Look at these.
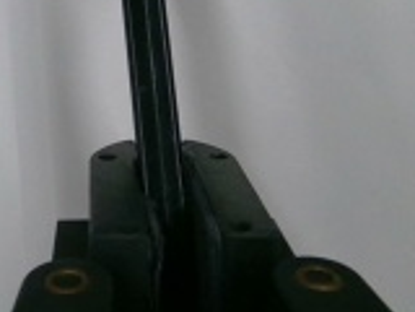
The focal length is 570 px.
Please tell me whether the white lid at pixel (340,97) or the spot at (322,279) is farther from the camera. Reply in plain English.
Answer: Measured from the camera, the farther of the white lid at pixel (340,97) and the spot at (322,279) is the white lid at pixel (340,97).
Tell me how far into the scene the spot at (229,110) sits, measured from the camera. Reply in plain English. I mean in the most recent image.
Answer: The distance from the camera to the spot at (229,110) is 149 millimetres.
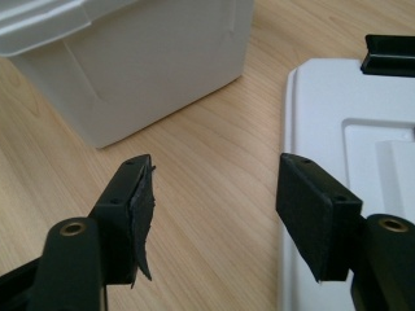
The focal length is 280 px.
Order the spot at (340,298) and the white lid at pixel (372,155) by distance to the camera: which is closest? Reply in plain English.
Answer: The spot at (340,298) and the white lid at pixel (372,155) differ in depth, and the closer of them is the spot at (340,298).
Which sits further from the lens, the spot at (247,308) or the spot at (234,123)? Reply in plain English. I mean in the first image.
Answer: Measured from the camera, the farther of the spot at (234,123) and the spot at (247,308) is the spot at (234,123).
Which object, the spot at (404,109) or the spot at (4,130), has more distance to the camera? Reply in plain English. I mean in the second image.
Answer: Between the spot at (4,130) and the spot at (404,109), the one that lies farther from the camera is the spot at (4,130).
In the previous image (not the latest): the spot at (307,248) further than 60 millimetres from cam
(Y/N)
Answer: Y
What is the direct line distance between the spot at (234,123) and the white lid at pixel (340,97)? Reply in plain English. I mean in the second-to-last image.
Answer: The spot at (234,123) and the white lid at pixel (340,97) sit about 27 millimetres from each other.
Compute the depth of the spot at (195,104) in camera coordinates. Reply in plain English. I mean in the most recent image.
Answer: The spot at (195,104) sits 254 millimetres from the camera.
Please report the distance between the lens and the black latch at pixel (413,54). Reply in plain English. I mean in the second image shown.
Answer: From where the picture was taken, the black latch at pixel (413,54) is about 217 millimetres away.
